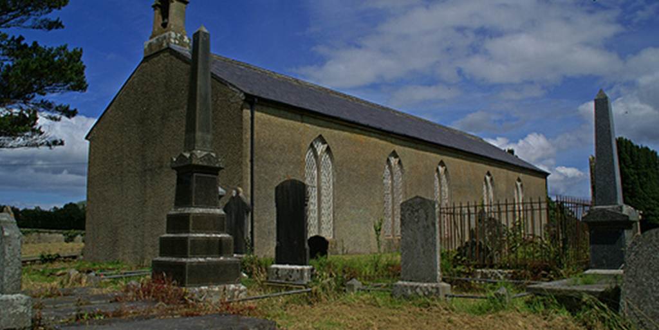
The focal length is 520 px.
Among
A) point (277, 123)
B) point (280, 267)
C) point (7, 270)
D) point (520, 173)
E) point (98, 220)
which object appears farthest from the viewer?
point (520, 173)

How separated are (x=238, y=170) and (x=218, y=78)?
10.9 ft

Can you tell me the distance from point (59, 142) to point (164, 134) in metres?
4.21

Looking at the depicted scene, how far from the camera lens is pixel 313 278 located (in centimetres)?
1091

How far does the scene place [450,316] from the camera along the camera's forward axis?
7.27 meters

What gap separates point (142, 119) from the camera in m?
21.3

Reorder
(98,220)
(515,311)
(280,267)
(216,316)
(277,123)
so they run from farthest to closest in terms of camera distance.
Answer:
(98,220) → (277,123) → (280,267) → (515,311) → (216,316)

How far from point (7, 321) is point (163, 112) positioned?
1650 centimetres

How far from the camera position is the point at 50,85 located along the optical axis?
19.8m

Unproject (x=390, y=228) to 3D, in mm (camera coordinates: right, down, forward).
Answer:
(2845, 2920, 24172)

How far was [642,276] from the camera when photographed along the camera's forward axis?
536 centimetres

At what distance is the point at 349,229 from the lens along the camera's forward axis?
21328mm

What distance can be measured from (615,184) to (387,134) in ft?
51.1

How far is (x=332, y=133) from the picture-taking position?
21156 millimetres

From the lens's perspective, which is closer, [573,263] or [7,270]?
[7,270]

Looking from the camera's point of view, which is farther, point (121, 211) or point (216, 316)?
point (121, 211)

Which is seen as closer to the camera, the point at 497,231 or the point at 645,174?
the point at 497,231

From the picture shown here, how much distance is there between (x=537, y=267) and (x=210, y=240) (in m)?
7.73

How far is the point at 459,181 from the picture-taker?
98.0ft

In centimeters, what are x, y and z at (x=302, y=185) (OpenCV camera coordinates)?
(-58, 45, 1139)

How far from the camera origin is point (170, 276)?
8070 millimetres

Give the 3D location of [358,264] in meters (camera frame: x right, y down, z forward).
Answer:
(0.72, 2.49, 13.05)

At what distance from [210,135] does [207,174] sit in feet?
2.31
